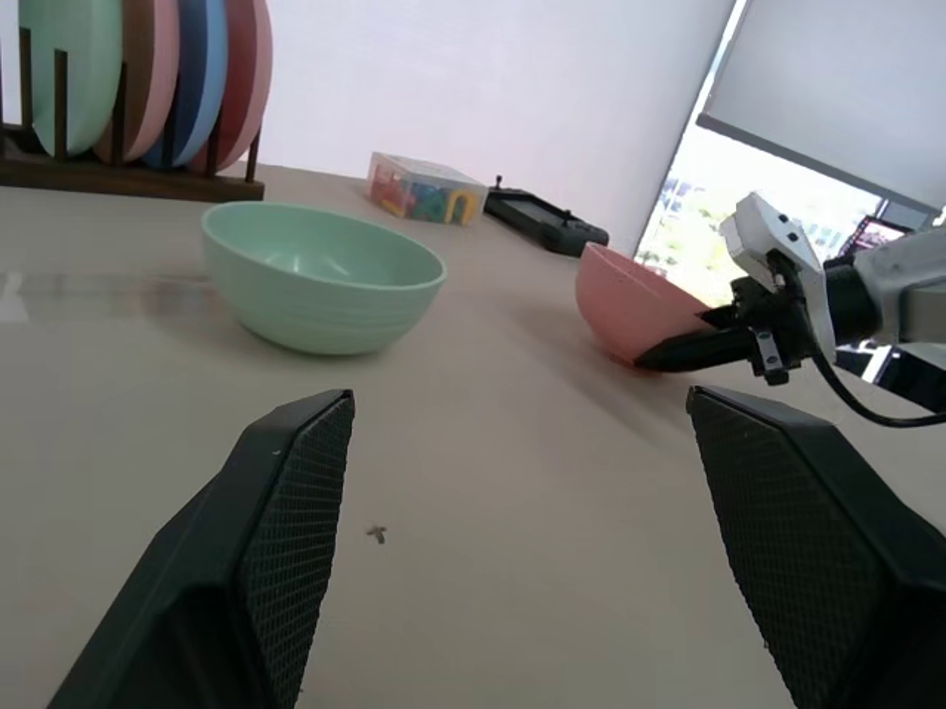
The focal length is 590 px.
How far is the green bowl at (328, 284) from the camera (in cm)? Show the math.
True size: about 11.4 cm
Endpoints: (206, 257), (427, 306)
Size in the image = sqrt((427 - 206)^2 + (306 - 257)^2) = 226 px
Distance from the camera = focal length * true size / size in the image = 590 * 11.4 / 226 = 29.8 cm
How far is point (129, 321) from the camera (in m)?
0.30
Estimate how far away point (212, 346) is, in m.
0.30
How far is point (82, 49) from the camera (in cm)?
41.7
